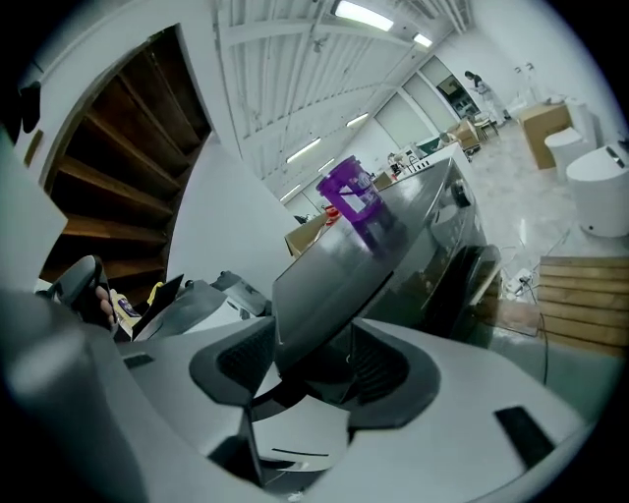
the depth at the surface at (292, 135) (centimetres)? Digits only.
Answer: 287.0
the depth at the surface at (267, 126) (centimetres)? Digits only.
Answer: 208.6
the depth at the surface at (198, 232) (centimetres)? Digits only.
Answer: 130.6
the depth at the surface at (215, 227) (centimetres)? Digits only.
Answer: 136.7
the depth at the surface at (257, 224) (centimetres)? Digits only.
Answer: 150.7
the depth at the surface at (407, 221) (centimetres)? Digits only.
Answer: 23.6
